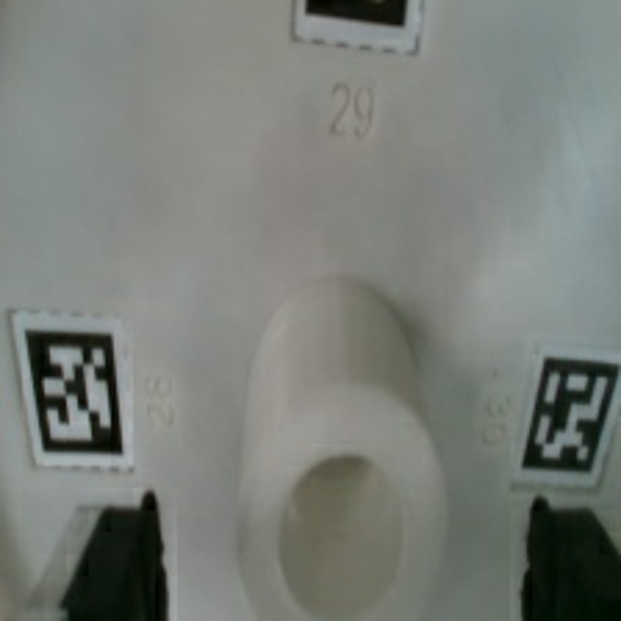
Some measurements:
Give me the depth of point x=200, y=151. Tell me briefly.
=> The range from the camera to point x=200, y=151 is 4 in.
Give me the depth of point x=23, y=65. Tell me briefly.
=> The range from the camera to point x=23, y=65 is 3 in.
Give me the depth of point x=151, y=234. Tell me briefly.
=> The range from the camera to point x=151, y=234 is 4 in.
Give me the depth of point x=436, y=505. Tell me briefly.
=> The range from the camera to point x=436, y=505 is 4 in.
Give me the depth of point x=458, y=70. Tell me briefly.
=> The range from the camera to point x=458, y=70 is 4 in.
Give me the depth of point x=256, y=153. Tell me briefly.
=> The range from the camera to point x=256, y=153 is 4 in.
